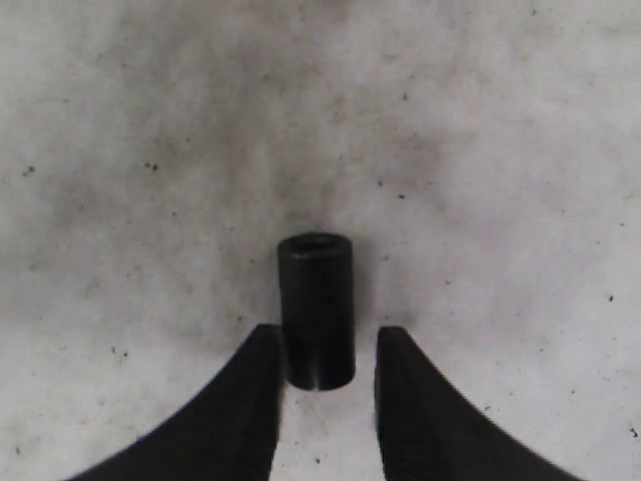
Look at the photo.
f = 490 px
1. The black sleeve at pixel column 317, row 312 and pixel column 233, row 429: which is further from the camera?
The black sleeve at pixel column 317, row 312.
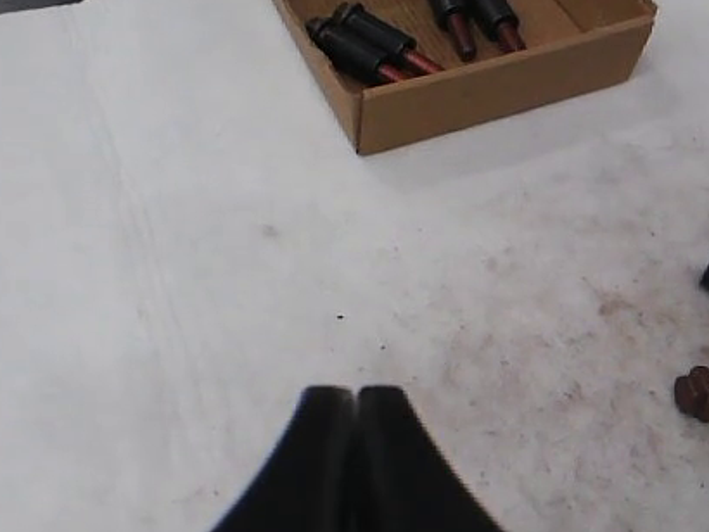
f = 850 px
2. Pixel column 642, row 429 and pixel column 488, row 85: which is further from the camera?
Pixel column 488, row 85.
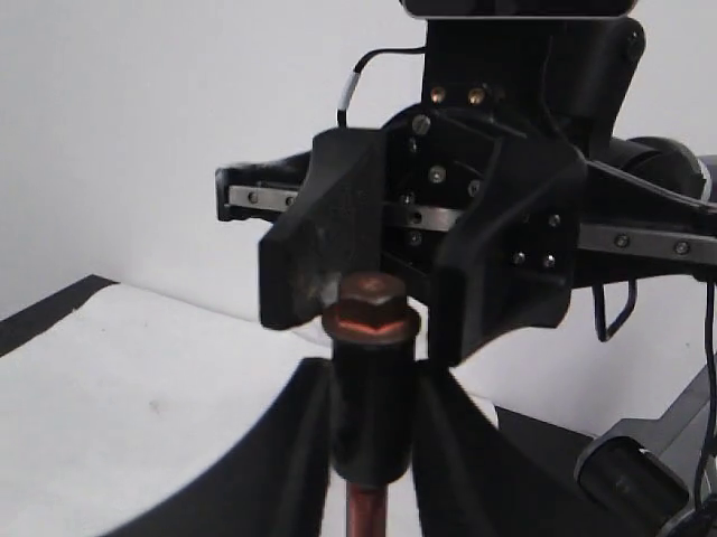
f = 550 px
3. Pixel column 83, row 160 and the black sleeve at pixel column 370, row 404: which is further from the camera?
Pixel column 83, row 160.
